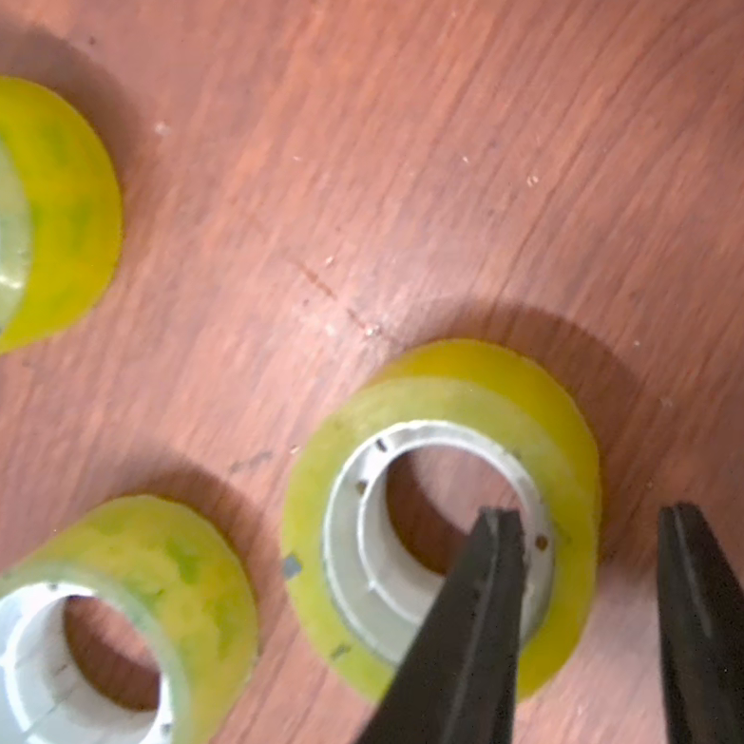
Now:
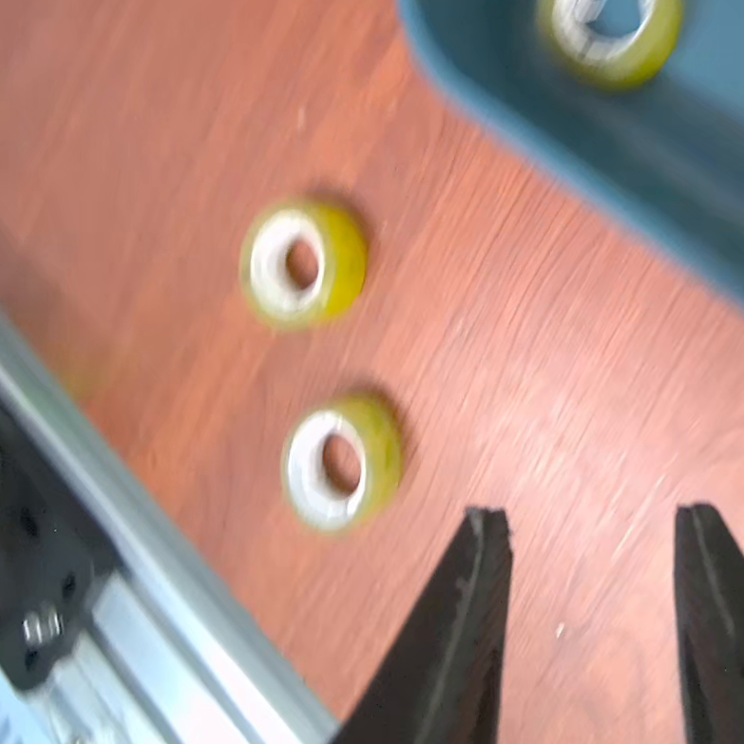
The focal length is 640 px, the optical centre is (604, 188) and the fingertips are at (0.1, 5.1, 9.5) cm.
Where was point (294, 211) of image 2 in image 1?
out of view
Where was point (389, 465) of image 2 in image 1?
[228, 645]
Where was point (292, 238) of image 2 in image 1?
out of view
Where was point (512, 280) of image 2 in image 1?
[489, 228]
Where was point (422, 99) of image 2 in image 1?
out of view
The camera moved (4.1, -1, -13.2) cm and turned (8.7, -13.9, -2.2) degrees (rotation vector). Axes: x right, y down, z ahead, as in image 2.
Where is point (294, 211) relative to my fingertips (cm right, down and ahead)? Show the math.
Same point in image 1: out of view, so can't triangulate
Estimated depth ~ 25.5 cm
Right of the camera = (x - centre x) * depth / focal length = (294 - 604) * 25.5 / 640 = -12.4 cm
Down from the camera = (y - centre y) * depth / focal length = (211 - 188) * 25.5 / 640 = 0.9 cm
Offset = (right, down, depth) - fingertips = (-12.4, 0.9, 25.5) - (0.1, 5.1, 9.5) = (-12.5, -4.2, 16.0) cm
Between the fingers? no
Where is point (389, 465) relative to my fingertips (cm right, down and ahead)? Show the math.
Same point in image 1: (228, 645)
Lens distortion: small
Without the rotation = (228, 645) rotated by (-8.7, 13.9, 2.2) degrees = (364, 732)
Parallax in y = 732 - 465 = 267 px
Pixels from centre = 732 - 188 = 544 px
Depth = (focal length * move down - pixels from centre * move ahead) / parallax = (640 * (-1) - 544 * (-13.2)) / 267 = (-640 - (-7180.8)) / 267 = 6540.8 / 267 = 24.5 cm
Right of the camera ~ -8.2 cm
Down from the camera ~ 9.9 cm
Offset = (right, down, depth) - fingertips = (-8.2, 9.9, 24.5) - (0.1, 5.1, 9.5) = (-8.3, 4.8, 15.0) cm
Between the fingers? no
